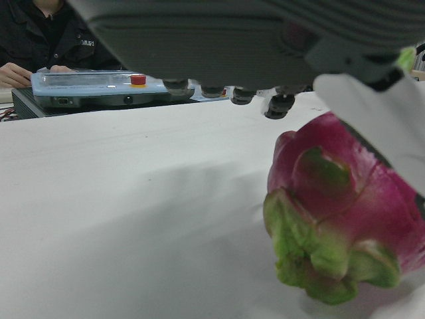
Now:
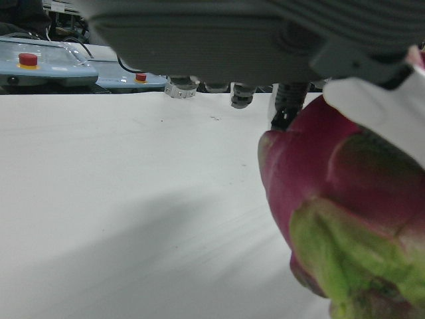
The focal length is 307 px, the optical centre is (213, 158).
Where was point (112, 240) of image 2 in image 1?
hidden
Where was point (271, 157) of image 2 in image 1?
moved
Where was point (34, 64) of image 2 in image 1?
[144, 82]
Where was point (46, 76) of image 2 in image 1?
[155, 92]
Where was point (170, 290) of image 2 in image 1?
hidden
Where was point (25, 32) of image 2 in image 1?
hidden
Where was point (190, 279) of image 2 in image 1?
hidden
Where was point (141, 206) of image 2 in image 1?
hidden
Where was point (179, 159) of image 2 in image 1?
hidden
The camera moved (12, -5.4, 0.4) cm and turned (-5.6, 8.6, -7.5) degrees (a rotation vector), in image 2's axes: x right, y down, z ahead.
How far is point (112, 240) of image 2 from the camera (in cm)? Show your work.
In image 1: hidden, so can't triangulate
Depth by eye: about 27.8 cm
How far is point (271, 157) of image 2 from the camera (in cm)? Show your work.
In image 1: it moved, so can't triangulate
Depth by eye: about 13.3 cm
